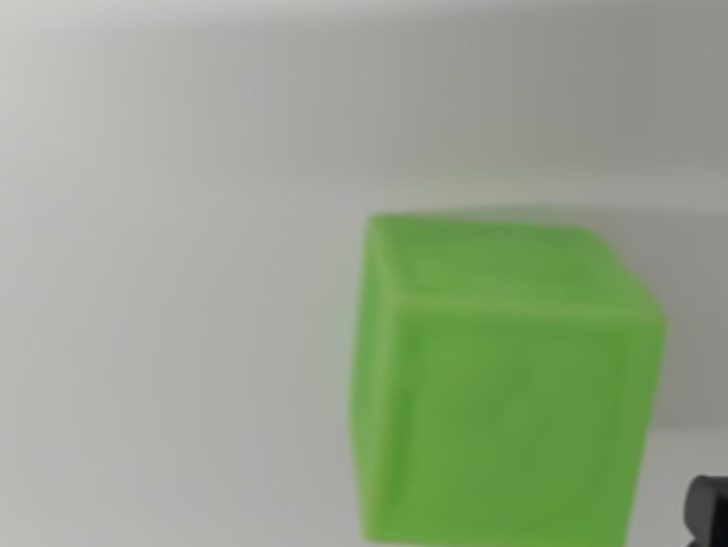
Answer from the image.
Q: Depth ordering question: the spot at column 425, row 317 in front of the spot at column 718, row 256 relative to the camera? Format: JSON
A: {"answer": true}
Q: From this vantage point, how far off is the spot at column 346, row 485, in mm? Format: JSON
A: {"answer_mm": 267}
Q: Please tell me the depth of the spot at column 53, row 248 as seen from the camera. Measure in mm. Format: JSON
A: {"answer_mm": 241}
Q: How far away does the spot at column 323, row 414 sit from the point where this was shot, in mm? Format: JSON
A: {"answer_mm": 260}
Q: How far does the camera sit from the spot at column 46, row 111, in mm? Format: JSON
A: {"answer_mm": 231}
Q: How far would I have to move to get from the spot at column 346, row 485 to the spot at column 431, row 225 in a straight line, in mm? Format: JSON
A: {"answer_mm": 73}
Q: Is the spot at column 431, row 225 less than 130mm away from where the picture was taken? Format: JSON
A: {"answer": false}
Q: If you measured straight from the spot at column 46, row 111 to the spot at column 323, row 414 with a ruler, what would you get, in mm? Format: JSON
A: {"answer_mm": 98}
